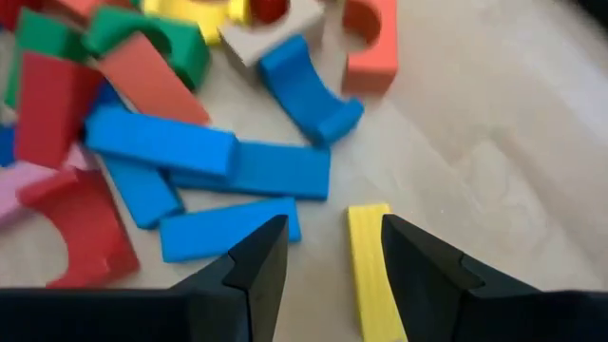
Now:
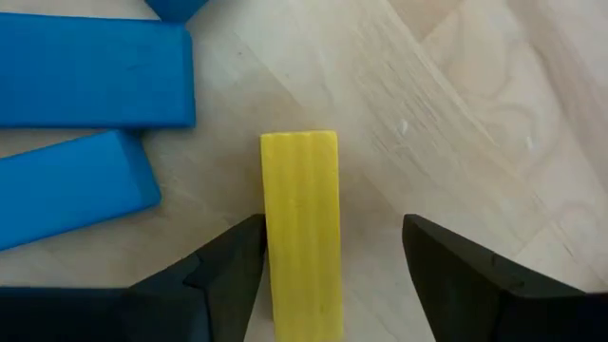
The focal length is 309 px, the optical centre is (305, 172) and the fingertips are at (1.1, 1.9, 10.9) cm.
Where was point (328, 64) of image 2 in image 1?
[398, 174]
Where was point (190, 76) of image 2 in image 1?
[327, 173]
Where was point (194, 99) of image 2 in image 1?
[330, 185]
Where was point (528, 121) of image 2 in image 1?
[527, 217]
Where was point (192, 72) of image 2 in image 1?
[329, 172]
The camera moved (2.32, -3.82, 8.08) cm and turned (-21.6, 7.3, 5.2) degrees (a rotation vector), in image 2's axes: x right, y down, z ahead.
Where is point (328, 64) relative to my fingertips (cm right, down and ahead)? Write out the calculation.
In image 1: (398, 174)
Lens distortion: small
With the camera's turn undone = (398, 174) rotated by (21.6, -7.3, -5.2) degrees = (356, 46)
Shift in x = 356 − 328 = 28 px
Pixels from centre = 356 − 305 = 51 px
Depth = (focal length × move right − pixels from centre × move ahead) / shift = (309 × 2.32 − 51 × 8.08) / 28 = (716.88 − 412.08) / 28 = 304.8 / 28 = 10.9 cm
Right of the camera = (x − centre x) × depth / focal length = (328 − 305) × 10.9 / 309 = 0.8 cm
Down from the camera = (y − centre y) × depth / focal length = (64 − 172) × 10.9 / 309 = -3.8 cm
Offset = (right, down, depth) − fingertips = (0.8, -3.8, 10.9) − (1.1, 1.9, 10.9) = (-0.3, -5.7, 0.0) cm
Between the fingers? no
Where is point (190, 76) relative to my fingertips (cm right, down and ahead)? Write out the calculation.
In image 1: (327, 173)
Lens distortion: small
With the camera's turn undone = (327, 173) rotated by (21.6, -7.3, -5.2) degrees = (282, 51)
Shift in x = 282 − 190 = 92 px
Pixels from centre = 282 − 305 = -23 px
Depth = (focal length × move right − pixels from centre × move ahead) / shift = (309 × 2.32 − (-23) × 8.08) / 92 = (716.88 − (-185.84)) / 92 = 902.72 / 92 = 9.8 cm
Right of the camera = (x − centre x) × depth / focal length = (190 − 305) × 9.8 / 309 = -3.6 cm
Down from the camera = (y − centre y) × depth / focal length = (76 − 172) × 9.8 / 309 = -3.0 cm
Offset = (right, down, depth) − fingertips = (-3.6, -3.0, 9.8) − (1.1, 1.9, 10.9) = (-4.7, -4.9, -1.1) cm
Between the fingers? no
